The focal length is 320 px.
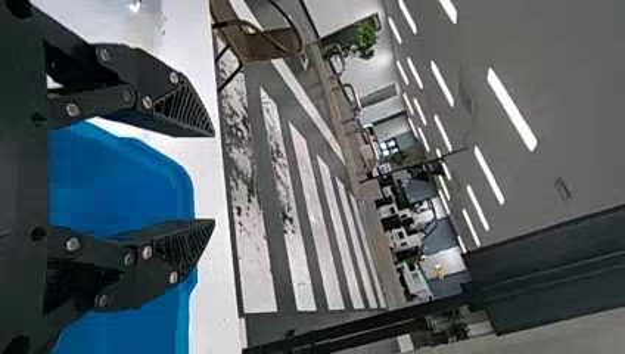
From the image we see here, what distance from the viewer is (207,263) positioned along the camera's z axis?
0.43 metres

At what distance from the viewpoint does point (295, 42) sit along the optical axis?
2.02m

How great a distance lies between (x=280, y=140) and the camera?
340.3cm

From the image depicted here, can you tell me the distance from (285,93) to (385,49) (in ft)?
14.42

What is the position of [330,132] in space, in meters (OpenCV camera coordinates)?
(0.282, -0.915, 6.744)

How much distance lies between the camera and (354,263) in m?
4.65

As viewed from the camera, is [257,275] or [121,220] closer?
[121,220]

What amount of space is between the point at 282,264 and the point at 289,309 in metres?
0.32

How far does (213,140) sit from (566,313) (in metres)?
1.46

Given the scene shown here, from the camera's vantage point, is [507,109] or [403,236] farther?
[403,236]

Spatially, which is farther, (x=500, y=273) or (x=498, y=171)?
(x=498, y=171)

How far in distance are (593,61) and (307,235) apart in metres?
2.81

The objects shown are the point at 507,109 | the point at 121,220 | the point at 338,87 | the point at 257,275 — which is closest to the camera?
the point at 121,220

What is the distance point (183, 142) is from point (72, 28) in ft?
0.59

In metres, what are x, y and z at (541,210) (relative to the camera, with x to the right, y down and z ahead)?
(3.091, 0.478, 4.377)

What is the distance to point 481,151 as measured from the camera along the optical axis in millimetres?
6018

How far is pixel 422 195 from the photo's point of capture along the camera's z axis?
893.7 cm

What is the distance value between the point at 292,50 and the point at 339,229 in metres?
2.96

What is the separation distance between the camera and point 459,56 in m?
5.36

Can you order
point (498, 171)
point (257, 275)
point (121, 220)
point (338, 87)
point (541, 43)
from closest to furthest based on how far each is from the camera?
1. point (121, 220)
2. point (257, 275)
3. point (541, 43)
4. point (498, 171)
5. point (338, 87)

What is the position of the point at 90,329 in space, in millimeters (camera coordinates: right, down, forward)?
(-185, 126, 258)

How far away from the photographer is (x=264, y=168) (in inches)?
107.65

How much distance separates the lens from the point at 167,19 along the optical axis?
548 mm
